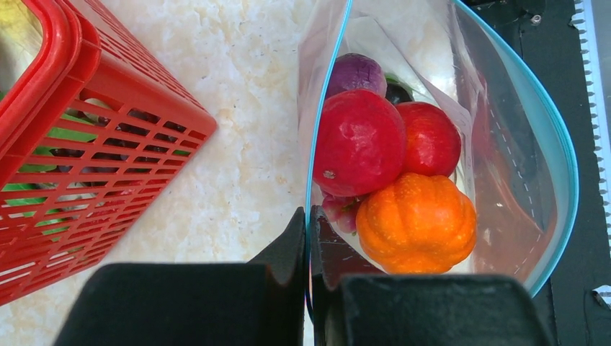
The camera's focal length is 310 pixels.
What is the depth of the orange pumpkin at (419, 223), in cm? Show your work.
Actual size ≈ 7.8 cm
Edge pixels: (356, 223), (475, 223)
Apparent size = 475 − 356 = 119 px
Distance = focal length × actual size ÷ apparent size = 310 × 7.8 ÷ 119 = 20.3 cm
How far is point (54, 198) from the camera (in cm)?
23.8
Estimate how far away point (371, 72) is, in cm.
25.5
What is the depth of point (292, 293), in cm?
4.3
